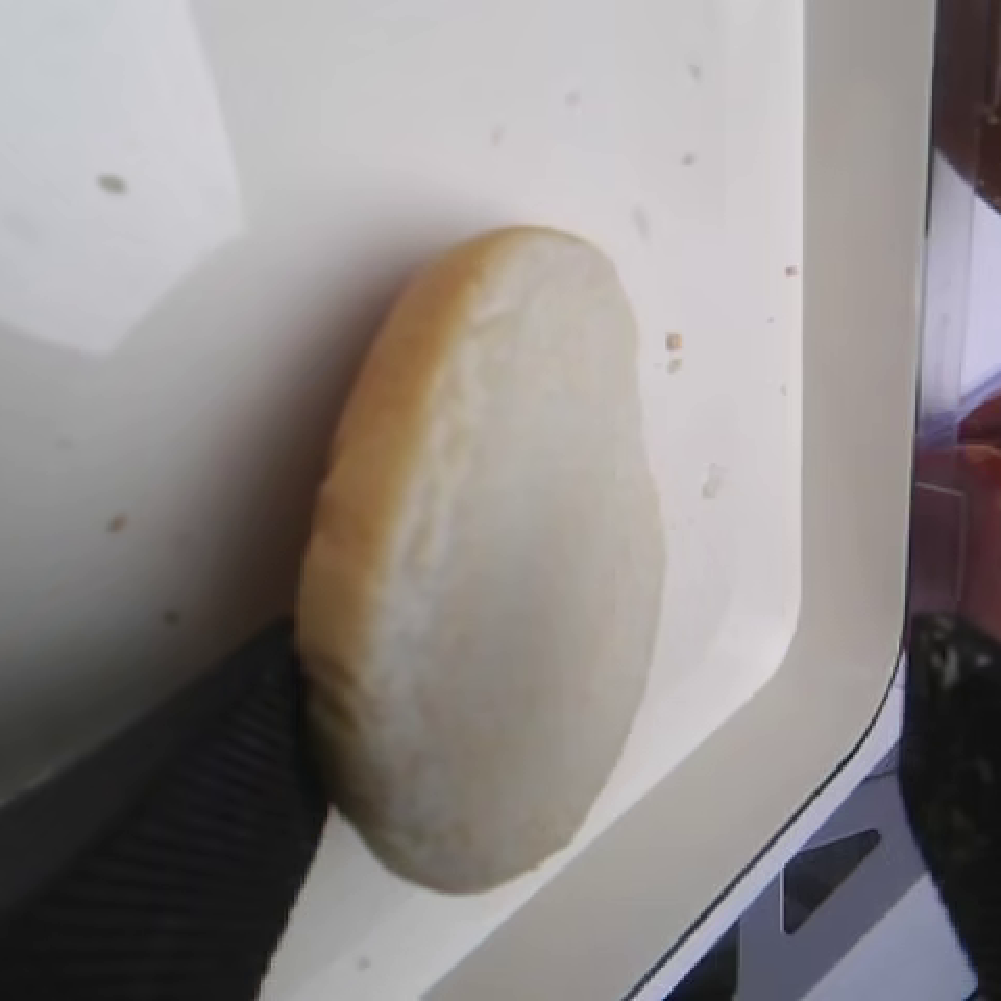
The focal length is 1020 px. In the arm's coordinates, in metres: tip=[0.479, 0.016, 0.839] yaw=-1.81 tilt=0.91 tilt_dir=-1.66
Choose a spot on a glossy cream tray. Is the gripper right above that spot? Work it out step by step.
Glossy cream tray: at (568, 126)
Spot straight below the gripper: (510, 647)
Error right in the picture ≈ 0.043 m
Error up in the picture ≈ 0.067 m
Picture right, in the arm's axes = (cos(yaw), sin(yaw)) = (cos(-1.81), sin(-1.81)) = (-0.237, -0.972)
Picture up, in the arm's axes = (-sin(yaw), cos(yaw)) = (0.972, -0.237)
Move = error right * picture right + error up * picture up = 0.043 * (-0.237, -0.972) + 0.067 * (0.972, -0.237) = (0.055, -0.058) m
New position = tip + move = (0.479, 0.016) + (0.055, -0.058) = (0.534, -0.042) m
Length of the move = sqrt(0.055^2 + (-0.058)^2) = 0.080 m
Lined up (within 0.02 m)? 0.080 >= 0.02, so no
